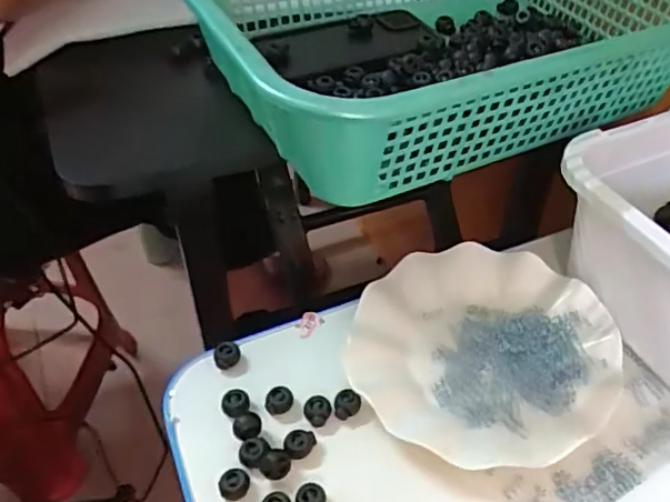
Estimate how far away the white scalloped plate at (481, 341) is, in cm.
44.5
